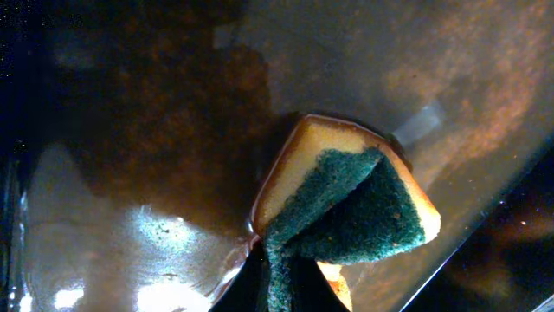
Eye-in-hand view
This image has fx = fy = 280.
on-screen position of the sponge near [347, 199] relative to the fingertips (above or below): above
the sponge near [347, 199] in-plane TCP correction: 0.02 m to the right; 0.02 m up
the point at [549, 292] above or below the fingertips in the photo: below
